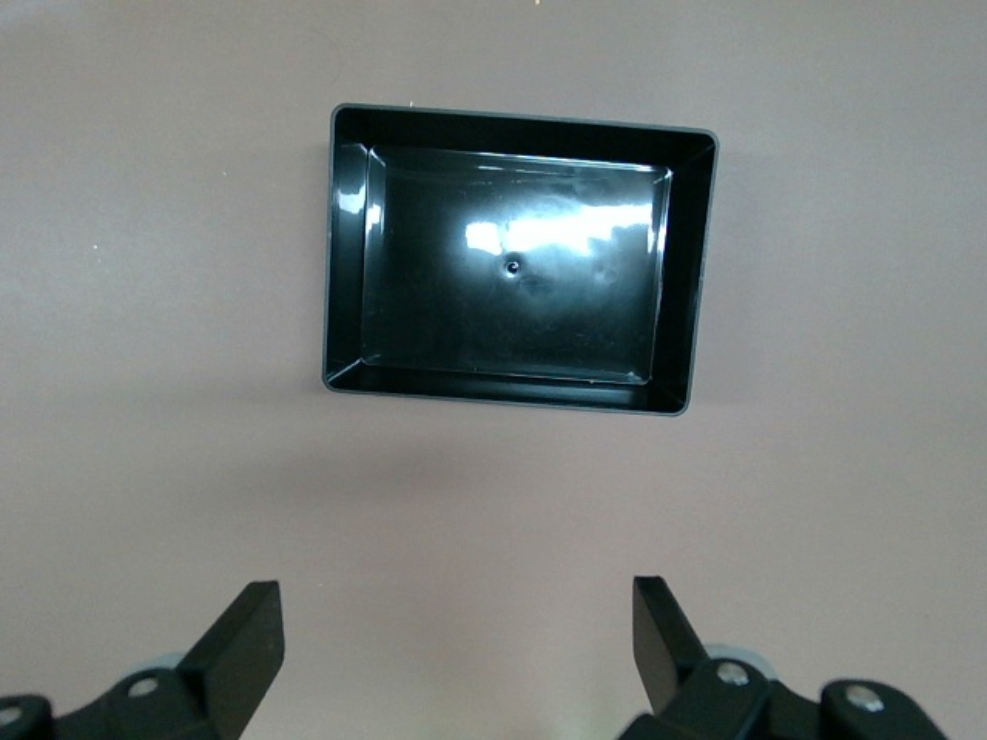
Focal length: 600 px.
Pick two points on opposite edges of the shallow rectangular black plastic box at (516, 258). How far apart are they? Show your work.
Physical size ≈ 33.1 cm
Edge pixels: (328, 245), (700, 272)
Apparent size = √((700 - 328)² + (272 - 245)²) = 373 px
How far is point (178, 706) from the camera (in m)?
0.098
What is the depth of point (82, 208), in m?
0.594
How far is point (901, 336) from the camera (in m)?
0.601
